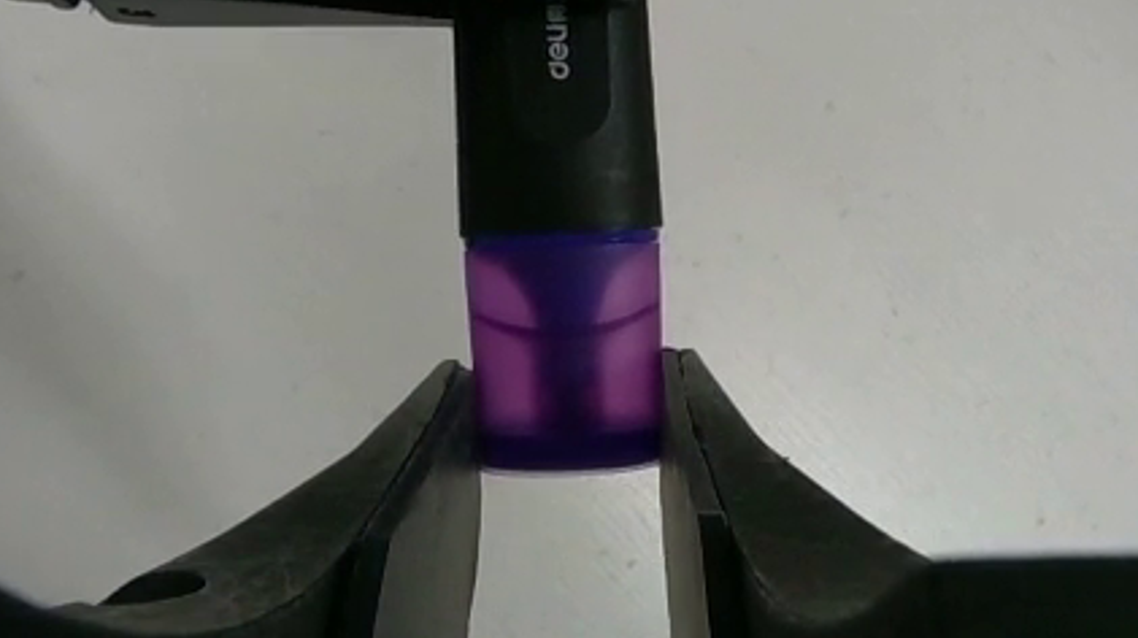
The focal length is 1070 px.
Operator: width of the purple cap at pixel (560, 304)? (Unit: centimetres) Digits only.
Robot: 2.5
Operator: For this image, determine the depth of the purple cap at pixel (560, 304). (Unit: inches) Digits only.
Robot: 5.4
